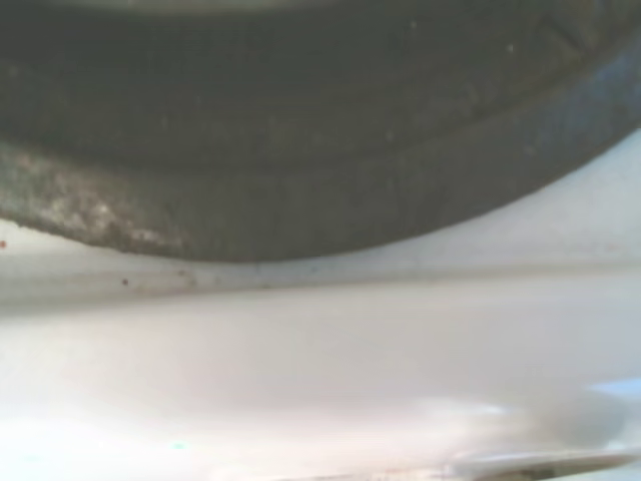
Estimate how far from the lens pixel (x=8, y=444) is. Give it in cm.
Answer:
Its depth is about 9.3cm.
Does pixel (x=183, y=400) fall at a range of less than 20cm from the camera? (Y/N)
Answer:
Y.
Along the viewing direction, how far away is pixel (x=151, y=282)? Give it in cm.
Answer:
Looks like 10.2cm.
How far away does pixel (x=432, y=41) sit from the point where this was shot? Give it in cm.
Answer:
I'd say 10.8cm.
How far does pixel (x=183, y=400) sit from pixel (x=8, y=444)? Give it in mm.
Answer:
Close to 27mm.
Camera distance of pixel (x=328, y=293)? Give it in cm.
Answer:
It's 9.7cm away.
